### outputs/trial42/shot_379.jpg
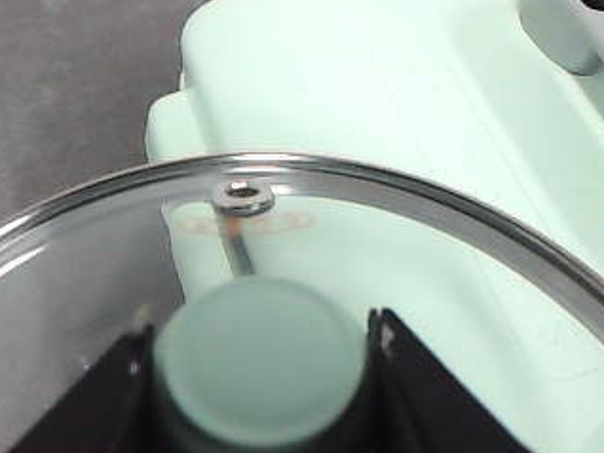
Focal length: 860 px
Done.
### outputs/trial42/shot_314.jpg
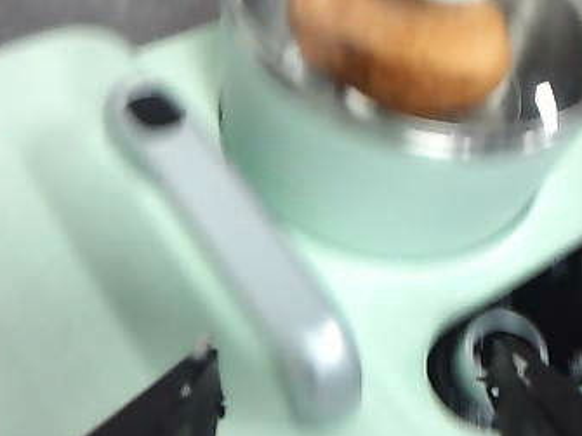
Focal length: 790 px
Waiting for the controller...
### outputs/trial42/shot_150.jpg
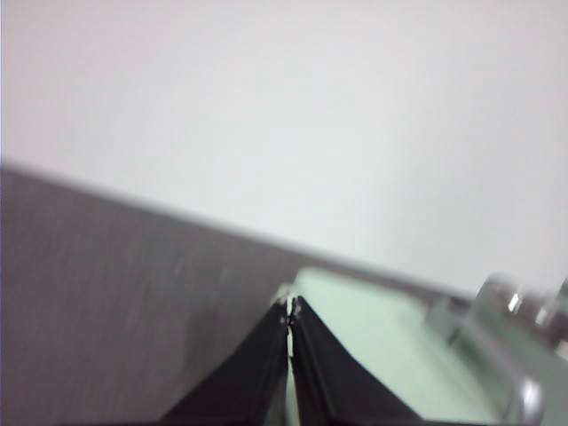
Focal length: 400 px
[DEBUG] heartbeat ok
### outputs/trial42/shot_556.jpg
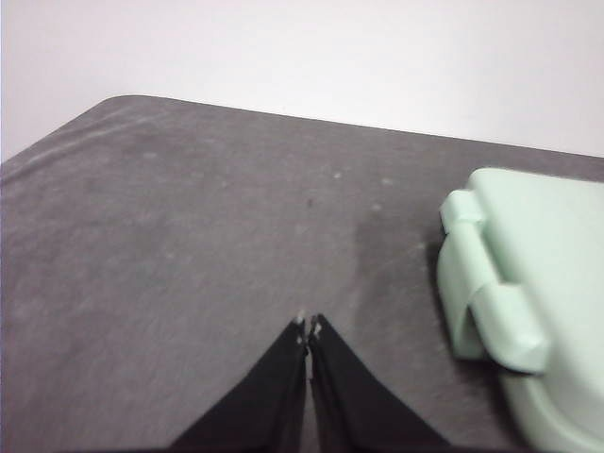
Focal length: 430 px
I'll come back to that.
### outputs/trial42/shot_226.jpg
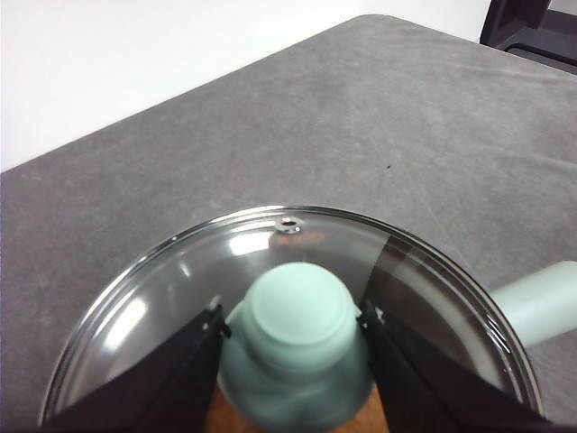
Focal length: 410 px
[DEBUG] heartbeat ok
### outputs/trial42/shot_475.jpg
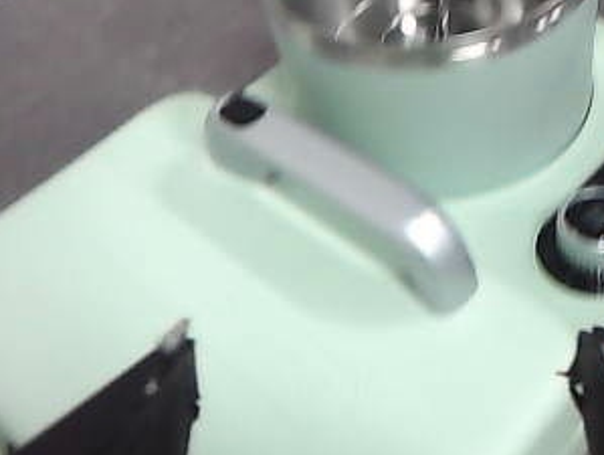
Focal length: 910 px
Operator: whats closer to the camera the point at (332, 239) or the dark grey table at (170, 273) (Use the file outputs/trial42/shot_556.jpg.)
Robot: The dark grey table at (170, 273).
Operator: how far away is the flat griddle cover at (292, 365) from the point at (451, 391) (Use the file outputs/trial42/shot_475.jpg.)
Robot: 0.060 m.
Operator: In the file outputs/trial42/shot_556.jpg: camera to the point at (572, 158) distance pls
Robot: 0.681 m.
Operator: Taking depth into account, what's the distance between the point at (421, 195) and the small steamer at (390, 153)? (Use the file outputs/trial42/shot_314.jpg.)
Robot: 0.026 m.
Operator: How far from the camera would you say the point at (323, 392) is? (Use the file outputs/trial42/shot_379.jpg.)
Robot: 0.107 m.
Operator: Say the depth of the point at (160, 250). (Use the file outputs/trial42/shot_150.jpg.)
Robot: 0.573 m.
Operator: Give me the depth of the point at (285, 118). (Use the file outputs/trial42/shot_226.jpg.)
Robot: 0.517 m.
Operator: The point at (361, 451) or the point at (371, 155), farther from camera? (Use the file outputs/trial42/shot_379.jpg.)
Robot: The point at (371, 155).
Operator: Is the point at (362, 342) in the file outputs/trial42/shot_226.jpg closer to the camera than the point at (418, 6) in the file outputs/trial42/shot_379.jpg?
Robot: Yep.
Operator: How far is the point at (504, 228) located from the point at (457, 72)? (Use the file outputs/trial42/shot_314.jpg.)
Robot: 0.080 m.
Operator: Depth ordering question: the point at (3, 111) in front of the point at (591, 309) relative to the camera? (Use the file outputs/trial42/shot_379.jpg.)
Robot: Nope.
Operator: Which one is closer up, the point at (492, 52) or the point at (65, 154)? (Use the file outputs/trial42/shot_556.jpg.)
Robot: The point at (65, 154).
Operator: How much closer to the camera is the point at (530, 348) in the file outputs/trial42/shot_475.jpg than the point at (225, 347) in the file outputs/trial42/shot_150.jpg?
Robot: 0.090 m.
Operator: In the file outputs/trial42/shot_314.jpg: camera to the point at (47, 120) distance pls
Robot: 0.314 m.
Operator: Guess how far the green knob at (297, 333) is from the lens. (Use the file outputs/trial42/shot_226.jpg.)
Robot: 0.105 m.
